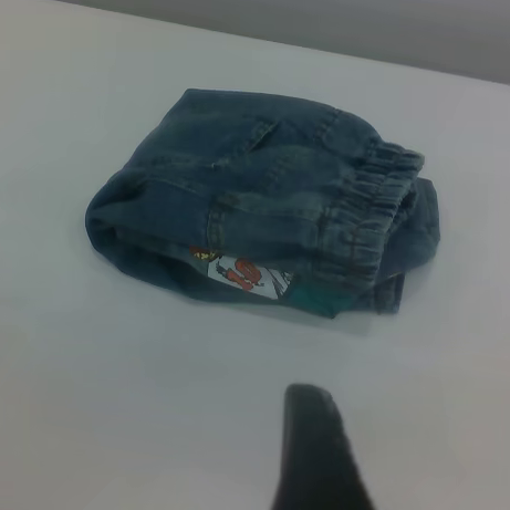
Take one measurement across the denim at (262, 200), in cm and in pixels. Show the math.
Actual span ≈ 26.8 cm
Edges: (108, 181), (439, 223)
Span in the image = √((439 − 108)² + (223 − 181)²) = 334 px
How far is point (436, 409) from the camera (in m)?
0.472
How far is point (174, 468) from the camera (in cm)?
44.3
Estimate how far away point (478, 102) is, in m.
0.700
